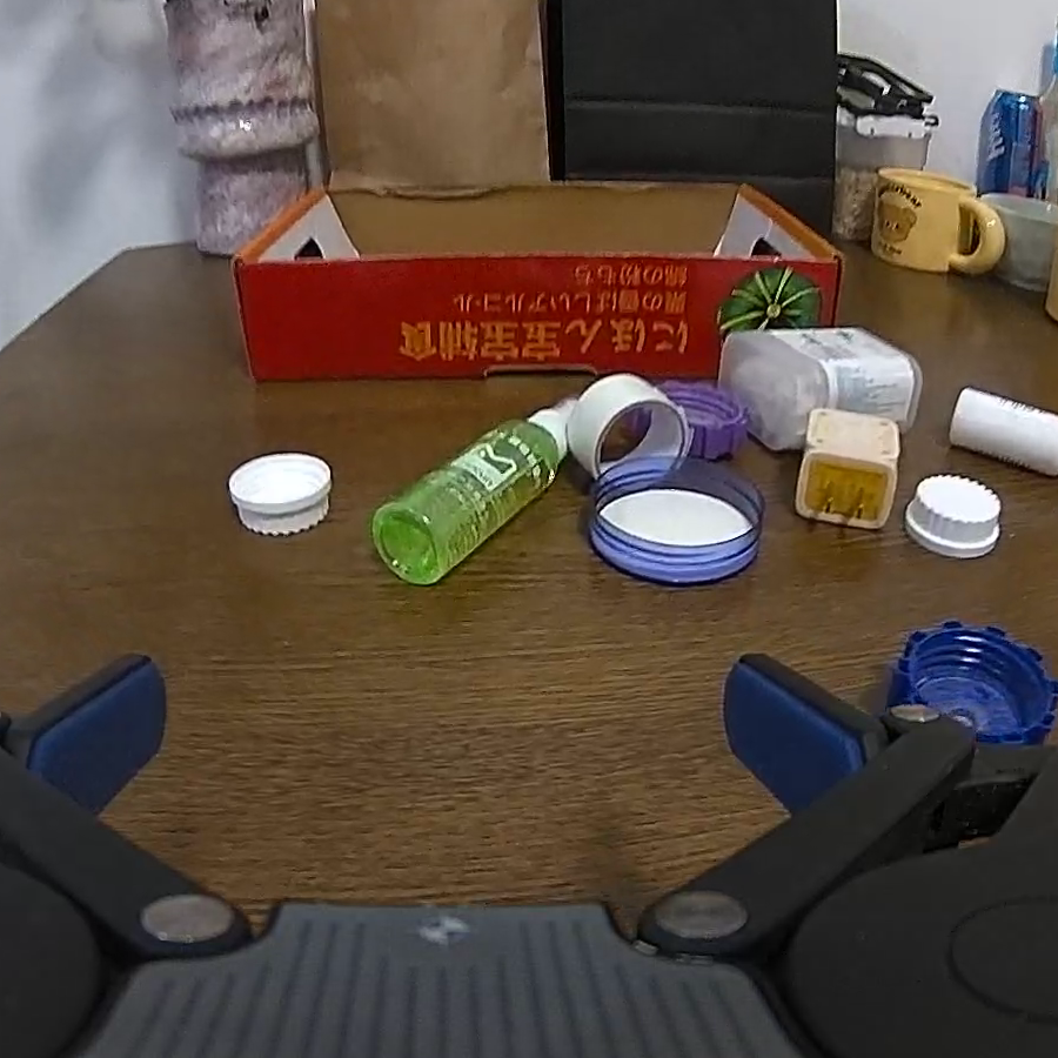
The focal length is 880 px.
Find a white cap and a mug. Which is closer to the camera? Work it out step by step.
White cap: at (278, 493), depth ≈ 34.0 cm
Mug: at (924, 238), depth ≈ 67.0 cm
Depths: 34.0 < 67.0
Closer to the camera: white cap
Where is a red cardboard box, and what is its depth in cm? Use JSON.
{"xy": [534, 330], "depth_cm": 46.0}
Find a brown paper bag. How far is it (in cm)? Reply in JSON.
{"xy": [432, 65], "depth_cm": 73.7}
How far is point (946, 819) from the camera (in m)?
0.08
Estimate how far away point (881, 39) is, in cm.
77.3
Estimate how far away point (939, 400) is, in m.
0.44
